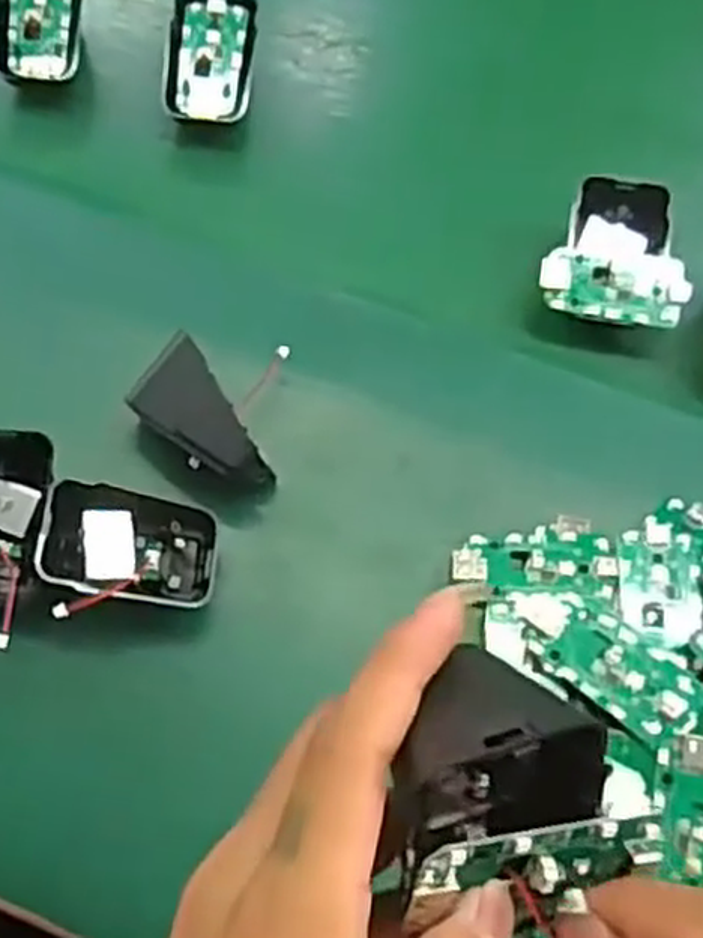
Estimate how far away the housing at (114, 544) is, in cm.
42.2
